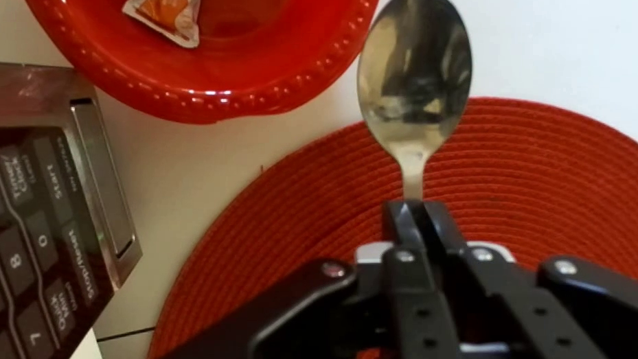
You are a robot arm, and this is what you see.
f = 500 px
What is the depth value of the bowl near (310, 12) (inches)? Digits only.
9.2
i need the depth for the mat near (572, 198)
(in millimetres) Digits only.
284
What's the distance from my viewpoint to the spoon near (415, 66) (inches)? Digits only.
6.5
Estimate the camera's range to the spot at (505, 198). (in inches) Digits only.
11.0
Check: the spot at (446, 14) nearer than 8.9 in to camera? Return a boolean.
true
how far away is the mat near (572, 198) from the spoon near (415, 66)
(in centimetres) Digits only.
17.1
